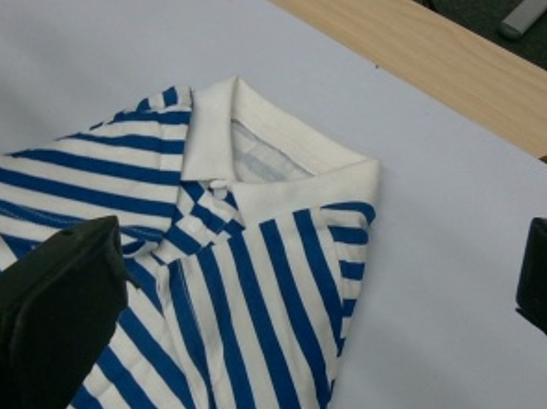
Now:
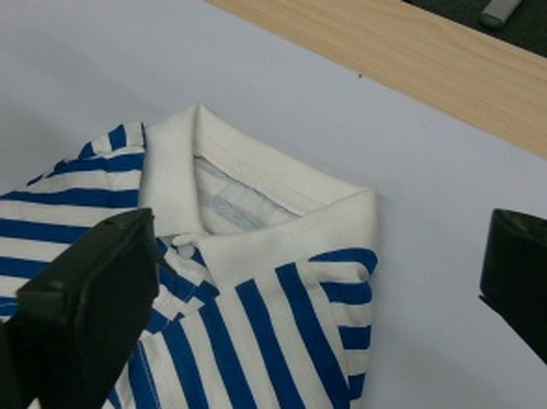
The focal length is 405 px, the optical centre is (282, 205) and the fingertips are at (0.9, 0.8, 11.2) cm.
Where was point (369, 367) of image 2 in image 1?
[360, 295]
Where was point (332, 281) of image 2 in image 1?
[337, 225]
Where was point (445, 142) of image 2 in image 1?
[443, 129]
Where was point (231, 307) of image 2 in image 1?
[254, 239]
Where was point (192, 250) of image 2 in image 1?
[225, 193]
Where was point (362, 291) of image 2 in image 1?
[360, 235]
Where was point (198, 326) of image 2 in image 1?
[226, 252]
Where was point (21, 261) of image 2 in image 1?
[83, 189]
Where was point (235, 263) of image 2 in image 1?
[260, 205]
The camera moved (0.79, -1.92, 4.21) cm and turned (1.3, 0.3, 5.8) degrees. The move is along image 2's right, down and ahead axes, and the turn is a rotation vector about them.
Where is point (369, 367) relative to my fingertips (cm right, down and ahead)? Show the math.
Same point in image 1: (360, 295)
Lens distortion: small
Without the rotation = (360, 295) rotated by (-1.3, -0.3, -5.8) degrees = (367, 296)
Parallax in y = 296 - 367 = -71 px
Pixels from centre = 296 - 205 = 91 px
Depth = (focal length * move down - pixels from centre * move ahead) / parallax = (405 * (-1.92) - 91 * 4.21) / (-71) = (-777.6 - 383.11) / (-71) = -1160.71 / (-71) = 16.3 cm
Right of the camera = (x - centre x) * depth / focal length = (369 - 282) * 16.3 / 405 = 3.5 cm
Down from the camera = (y - centre y) * depth / focal length = (367 - 205) * 16.3 / 405 = 6.5 cm
From the fingertips = (right, down, depth) - fingertips = (3.5, 6.5, 16.3) - (0.9, 0.8, 11.2) = (2.6, 5.7, 5.1) cm
Would closing now pinch that exact spot? no
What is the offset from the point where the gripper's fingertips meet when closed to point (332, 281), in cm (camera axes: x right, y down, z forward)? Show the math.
Same point in image 1: (337, 225)
Lens distortion: small
Without the rotation = (337, 225) rotated by (-1.3, -0.3, -5.8) degrees = (337, 229)
Parallax in y = 229 - 281 = -52 px
Pixels from centre = 229 - 205 = 24 px
Depth = (focal length * move down - pixels from centre * move ahead) / parallax = (405 * (-1.92) - 24 * 4.21) / (-52) = (-777.6 - 101.04) / (-52) = -878.64 / (-52) = 16.9 cm
Right of the camera = (x - centre x) * depth / focal length = (332 - 282) * 16.9 / 405 = 2.1 cm
Down from the camera = (y - centre y) * depth / focal length = (281 - 205) * 16.9 / 405 = 3.2 cm
From the fingertips = (right, down, depth) - fingertips = (2.1, 3.2, 16.9) - (0.9, 0.8, 11.2) = (1.2, 2.4, 5.7) cm
Would closing now pinch that exact spot? no
